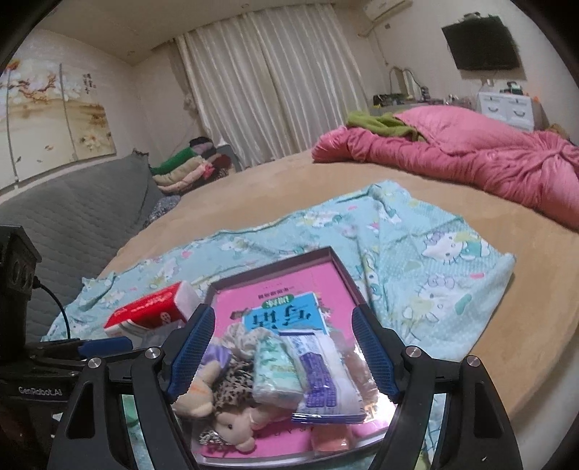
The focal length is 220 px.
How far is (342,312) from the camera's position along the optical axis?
279 millimetres

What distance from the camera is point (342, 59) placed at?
2.18 m

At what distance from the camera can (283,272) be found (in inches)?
15.12

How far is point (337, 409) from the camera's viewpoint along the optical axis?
0.12 meters

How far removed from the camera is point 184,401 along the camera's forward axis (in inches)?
5.91

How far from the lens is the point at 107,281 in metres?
0.61

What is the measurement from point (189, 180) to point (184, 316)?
1807mm

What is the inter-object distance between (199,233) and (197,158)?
1402 millimetres

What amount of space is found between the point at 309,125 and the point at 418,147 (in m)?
2.36

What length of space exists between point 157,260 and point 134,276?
0.339ft

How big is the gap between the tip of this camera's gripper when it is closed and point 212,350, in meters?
0.13

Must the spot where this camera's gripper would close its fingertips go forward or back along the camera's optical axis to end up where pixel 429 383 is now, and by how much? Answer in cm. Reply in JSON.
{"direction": "back", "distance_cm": 7.5}

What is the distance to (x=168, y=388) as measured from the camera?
0.195 ft

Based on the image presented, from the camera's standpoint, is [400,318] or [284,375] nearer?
[284,375]

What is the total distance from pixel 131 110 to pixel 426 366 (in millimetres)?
3039

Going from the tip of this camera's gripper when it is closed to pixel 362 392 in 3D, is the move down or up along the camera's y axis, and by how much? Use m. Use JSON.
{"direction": "down", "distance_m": 0.089}

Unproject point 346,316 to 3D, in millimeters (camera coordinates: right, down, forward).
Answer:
(79, 89, 273)

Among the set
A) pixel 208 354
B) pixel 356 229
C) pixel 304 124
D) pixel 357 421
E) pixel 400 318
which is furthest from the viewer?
pixel 304 124

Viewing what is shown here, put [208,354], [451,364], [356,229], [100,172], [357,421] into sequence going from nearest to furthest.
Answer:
1. [451,364]
2. [357,421]
3. [208,354]
4. [356,229]
5. [100,172]

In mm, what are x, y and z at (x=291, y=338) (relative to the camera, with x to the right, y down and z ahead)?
(5, 84, 195)

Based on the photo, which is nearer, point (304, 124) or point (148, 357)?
point (148, 357)

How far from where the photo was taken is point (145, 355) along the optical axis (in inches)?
2.66

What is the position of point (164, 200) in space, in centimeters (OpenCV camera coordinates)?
(-97.2, -37.8, 157.6)

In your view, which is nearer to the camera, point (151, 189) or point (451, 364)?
point (451, 364)

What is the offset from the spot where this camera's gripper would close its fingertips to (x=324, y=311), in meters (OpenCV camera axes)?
(0.051, 0.050, 0.163)

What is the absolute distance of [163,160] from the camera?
7.978 ft

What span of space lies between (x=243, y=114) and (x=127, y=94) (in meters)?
1.56
